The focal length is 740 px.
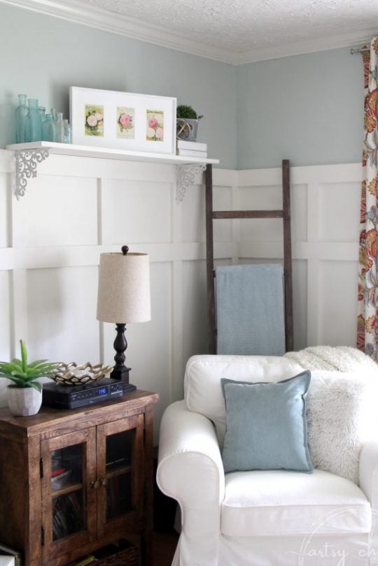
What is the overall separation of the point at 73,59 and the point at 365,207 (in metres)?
1.60

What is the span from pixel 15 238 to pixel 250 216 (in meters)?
1.40

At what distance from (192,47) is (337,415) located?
2085 mm

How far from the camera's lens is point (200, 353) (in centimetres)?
415

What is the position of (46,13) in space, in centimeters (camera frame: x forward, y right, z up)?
(324, -62, 118)

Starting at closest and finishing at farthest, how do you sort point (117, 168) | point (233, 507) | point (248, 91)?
point (233, 507) → point (117, 168) → point (248, 91)

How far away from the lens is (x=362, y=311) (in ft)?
12.3

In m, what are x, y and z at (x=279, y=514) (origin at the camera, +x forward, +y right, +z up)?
(2.77, 0.34, -0.87)

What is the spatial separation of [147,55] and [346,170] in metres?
1.17

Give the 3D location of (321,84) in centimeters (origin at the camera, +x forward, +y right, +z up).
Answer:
(390, 70, 106)

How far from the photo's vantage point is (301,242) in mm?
4030

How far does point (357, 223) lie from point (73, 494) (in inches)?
77.3

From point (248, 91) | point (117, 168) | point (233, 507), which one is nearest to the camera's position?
point (233, 507)

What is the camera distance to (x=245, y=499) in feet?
9.13

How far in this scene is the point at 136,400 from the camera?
10.2 ft

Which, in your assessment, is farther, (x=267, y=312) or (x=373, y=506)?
(x=267, y=312)

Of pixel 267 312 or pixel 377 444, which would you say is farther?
pixel 267 312

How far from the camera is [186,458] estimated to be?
9.10 ft

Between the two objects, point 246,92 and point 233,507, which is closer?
point 233,507

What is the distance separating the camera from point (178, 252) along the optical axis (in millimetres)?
3953

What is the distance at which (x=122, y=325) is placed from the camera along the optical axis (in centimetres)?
329

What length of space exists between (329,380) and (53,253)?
1.34m

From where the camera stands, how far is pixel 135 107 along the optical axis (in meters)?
3.43
